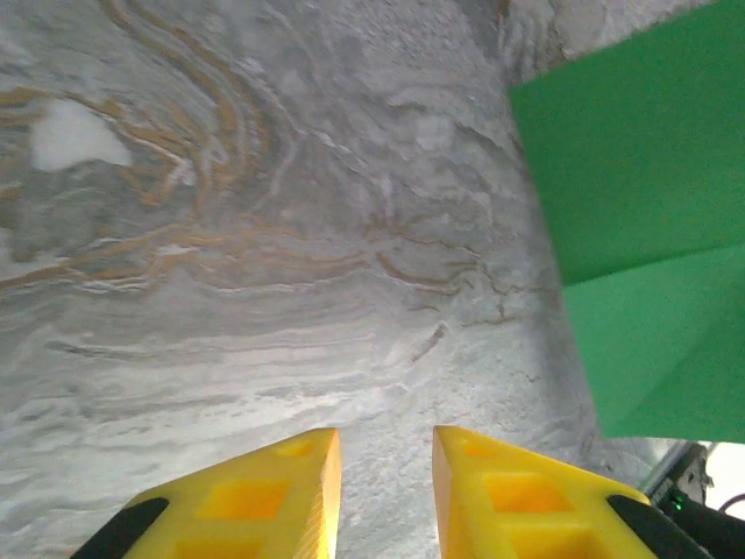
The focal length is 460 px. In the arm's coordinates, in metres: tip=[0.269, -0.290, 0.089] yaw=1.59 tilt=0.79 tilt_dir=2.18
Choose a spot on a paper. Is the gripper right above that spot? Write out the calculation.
Paper: pixel (640, 223)
Where the gripper would land: (240, 379)
Error right in the image ≈ 0.174 m
Error up in the image ≈ 0.057 m
Image right, in the arm's axes = (cos(yaw), sin(yaw)) = (cos(1.59), sin(1.59)) = (-0.019, 1.000)
Image up, in the arm's axes = (-sin(yaw), cos(yaw)) = (-1.000, -0.019)
Move = error right × image right + error up × image up = 0.174 × (-0.019, 1.000) + 0.057 × (-1.000, -0.019) = (-0.060, 0.173) m
Target = tip + move = (0.269, -0.290) + (-0.060, 0.173) = (0.209, -0.117) m
Distance to move = √((-0.060)² + 0.173²) = 0.183 m
Lined up (within 0.02 m)? 0.183 ≥ 0.02, so no
